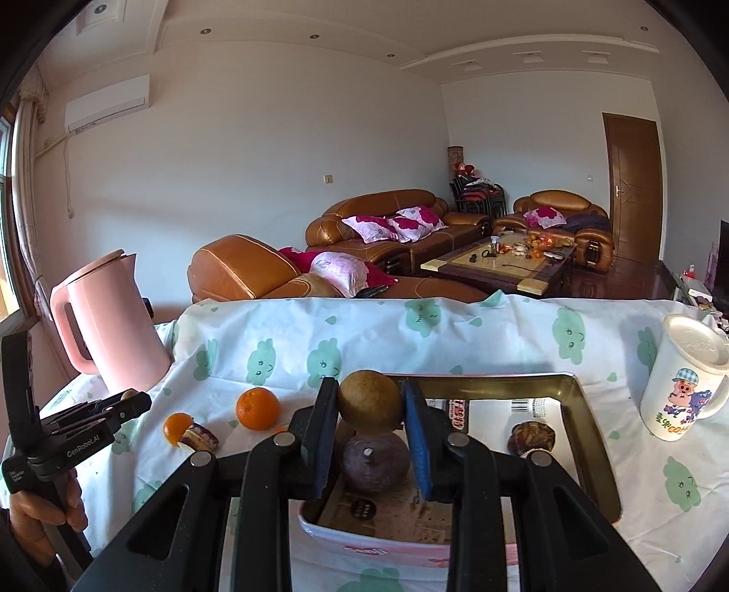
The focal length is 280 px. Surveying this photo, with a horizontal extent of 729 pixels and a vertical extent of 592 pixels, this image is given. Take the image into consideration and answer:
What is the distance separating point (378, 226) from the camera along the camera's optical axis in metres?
2.41

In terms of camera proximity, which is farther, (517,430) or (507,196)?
(507,196)

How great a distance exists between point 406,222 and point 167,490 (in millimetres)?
2860

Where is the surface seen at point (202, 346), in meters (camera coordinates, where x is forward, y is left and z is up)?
(0.368, 0.249, -0.049)

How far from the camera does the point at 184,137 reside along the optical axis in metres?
1.63

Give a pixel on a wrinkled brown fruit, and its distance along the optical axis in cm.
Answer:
(531, 438), 17.4 cm

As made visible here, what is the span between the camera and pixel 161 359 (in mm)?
367

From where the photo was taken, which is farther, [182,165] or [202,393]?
[182,165]

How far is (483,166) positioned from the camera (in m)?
3.75

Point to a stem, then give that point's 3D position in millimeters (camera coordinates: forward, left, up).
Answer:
(368, 451), at (157, -1, -85)

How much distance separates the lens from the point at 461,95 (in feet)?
11.08

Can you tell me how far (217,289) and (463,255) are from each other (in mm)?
1551

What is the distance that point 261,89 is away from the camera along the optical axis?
1.91m

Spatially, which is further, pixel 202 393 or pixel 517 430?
pixel 202 393

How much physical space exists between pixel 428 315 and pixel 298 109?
295.1 cm

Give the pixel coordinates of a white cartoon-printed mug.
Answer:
(683, 387)

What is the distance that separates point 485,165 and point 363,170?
7.059 ft

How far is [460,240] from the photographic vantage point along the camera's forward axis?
9.278 ft

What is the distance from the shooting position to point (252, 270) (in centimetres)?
118.0

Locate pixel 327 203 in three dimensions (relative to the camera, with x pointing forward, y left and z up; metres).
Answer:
(2.788, 0.423, 1.166)
